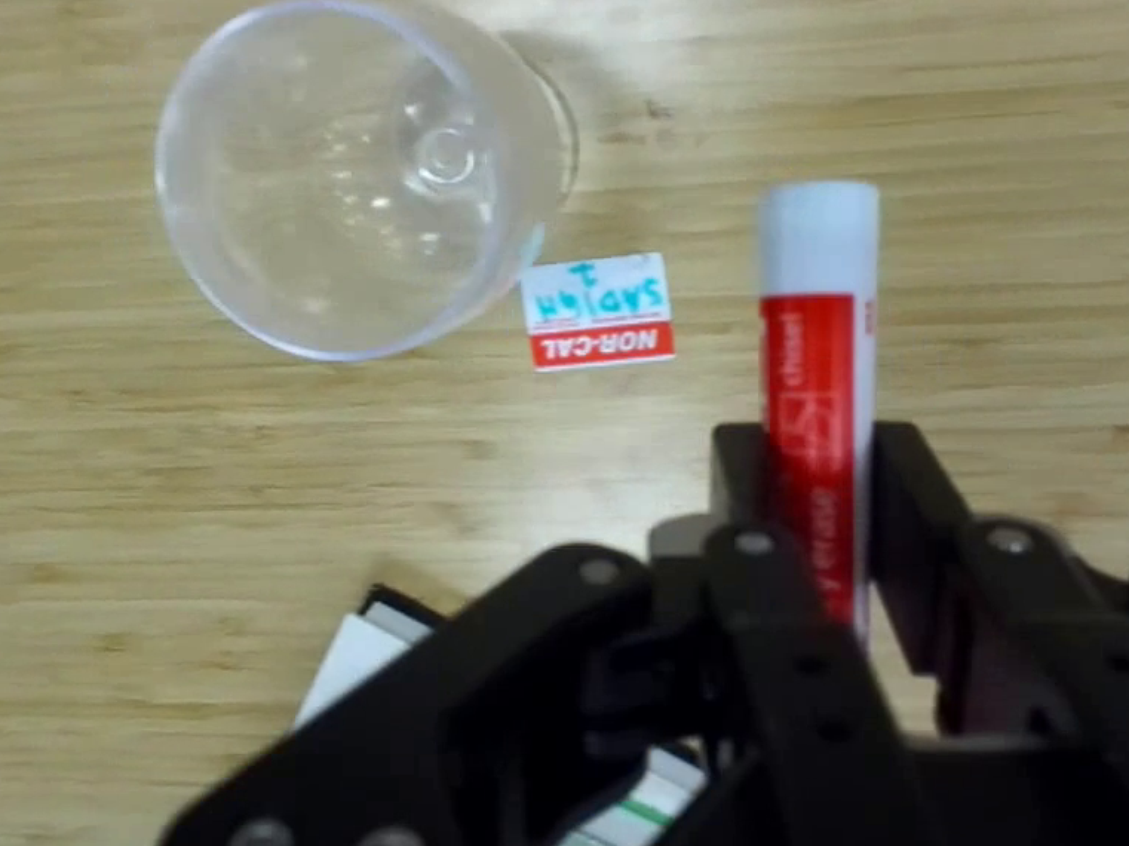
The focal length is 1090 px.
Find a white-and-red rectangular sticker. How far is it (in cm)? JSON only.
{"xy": [600, 312], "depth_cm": 38.1}
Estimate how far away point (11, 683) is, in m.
0.459
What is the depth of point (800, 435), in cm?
15.6
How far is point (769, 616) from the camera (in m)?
0.107
